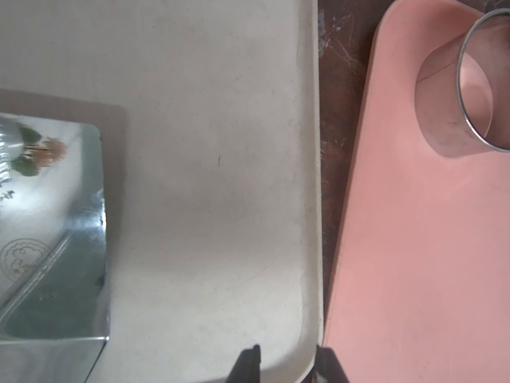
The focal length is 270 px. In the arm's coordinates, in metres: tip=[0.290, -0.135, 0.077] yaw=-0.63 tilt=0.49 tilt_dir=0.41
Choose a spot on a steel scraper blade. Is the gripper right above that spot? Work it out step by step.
Steel scraper blade: pixel (16, 227)
Where the gripper would land: (256, 297)
Offset right in the picture ~ -0.106 m
Offset up in the picture ~ 0.042 m
Picture right, in the arm's axes = (cos(yaw), sin(yaw)) = (cos(-0.63), sin(-0.63)) = (0.808, -0.589)
Picture up, in the arm's axes = (-sin(yaw), cos(yaw)) = (0.589, 0.808)
Move = offset right * picture right + offset up * picture up = -0.106 * (0.808, -0.589) + 0.042 * (0.589, 0.808) = (-0.061, 0.096) m
Goal = tip + move = (0.290, -0.135) + (-0.061, 0.096) = (0.229, -0.039) m
Distance to move = sqrt((-0.061)**2 + 0.096**2) = 0.114 m
Lined up (within 0.02 m)? 0.114 >= 0.02, so no
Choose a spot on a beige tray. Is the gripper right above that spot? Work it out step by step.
Beige tray: pixel (194, 177)
Where the gripper would land: (256, 297)
Offset right in the picture ~ -0.033 m
Offset up in the picture ~ 0.064 m
Picture right, in the arm's axes = (cos(yaw), sin(yaw)) = (cos(-0.63), sin(-0.63)) = (0.808, -0.589)
Picture up, in the arm's axes = (-sin(yaw), cos(yaw)) = (0.589, 0.808)
Move = offset right * picture right + offset up * picture up = -0.033 * (0.808, -0.589) + 0.064 * (0.589, 0.808) = (0.011, 0.071) m
Goal = tip + move = (0.290, -0.135) + (0.011, 0.071) = (0.301, -0.064) m
Distance to move = sqrt(0.011**2 + 0.071**2) = 0.072 m
Lined up (within 0.02 m)? 0.072 >= 0.02, so no
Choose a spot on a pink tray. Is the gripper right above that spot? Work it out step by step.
Pink tray: pixel (447, 303)
Where the gripper would land: (256, 297)
Offset right in the picture ~ 0.133 m
Offset up in the picture ~ -0.017 m
Picture right, in the arm's axes = (cos(yaw), sin(yaw)) = (cos(-0.63), sin(-0.63)) = (0.808, -0.589)
Picture up, in the arm's axes = (-sin(yaw), cos(yaw)) = (0.589, 0.808)
Move = offset right * picture right + offset up * picture up = 0.133 * (0.808, -0.589) + (-0.017) * (0.589, 0.808) = (0.097, -0.092) m
Goal = tip + move = (0.290, -0.135) + (0.097, -0.092) = (0.387, -0.227) m
Distance to move = sqrt(0.097**2 + (-0.092)**2) = 0.134 m
Lined up (within 0.02 m)? 0.134 >= 0.02, so no
